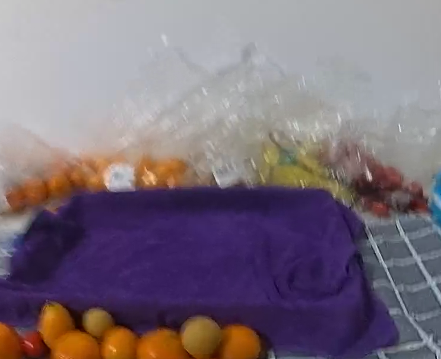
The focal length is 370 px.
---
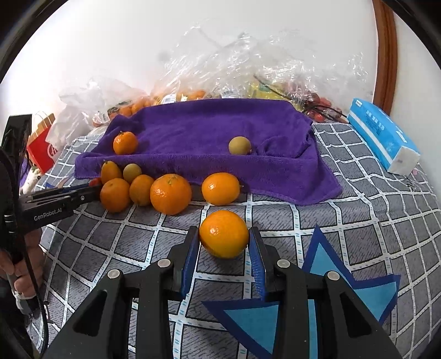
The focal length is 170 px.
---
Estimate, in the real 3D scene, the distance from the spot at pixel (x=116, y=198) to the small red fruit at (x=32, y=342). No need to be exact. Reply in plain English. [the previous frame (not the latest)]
The vector from the spot at pixel (x=116, y=198) to the small red fruit at (x=32, y=342) has a length of 23cm.
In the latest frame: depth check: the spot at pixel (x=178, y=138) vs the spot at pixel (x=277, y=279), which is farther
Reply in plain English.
Of the spot at pixel (x=178, y=138) and the spot at pixel (x=277, y=279), the camera is farther from the spot at pixel (x=178, y=138).
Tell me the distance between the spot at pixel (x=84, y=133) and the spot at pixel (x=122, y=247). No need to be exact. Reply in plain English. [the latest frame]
The 3D distance between the spot at pixel (x=84, y=133) and the spot at pixel (x=122, y=247) comes to 61cm.
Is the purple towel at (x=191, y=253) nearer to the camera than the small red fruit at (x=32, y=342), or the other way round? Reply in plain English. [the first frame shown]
Of the purple towel at (x=191, y=253) and the small red fruit at (x=32, y=342), the one nearer the lens is the small red fruit.
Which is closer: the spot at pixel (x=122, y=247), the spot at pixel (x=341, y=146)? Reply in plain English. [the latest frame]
Of the spot at pixel (x=122, y=247) and the spot at pixel (x=341, y=146), the one in front from the camera's view is the spot at pixel (x=122, y=247).
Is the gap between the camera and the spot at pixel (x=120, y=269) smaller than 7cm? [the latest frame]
nope
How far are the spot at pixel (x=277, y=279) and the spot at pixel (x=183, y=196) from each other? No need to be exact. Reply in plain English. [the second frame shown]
The spot at pixel (x=183, y=196) lies at a distance from the spot at pixel (x=277, y=279) of about 11cm.
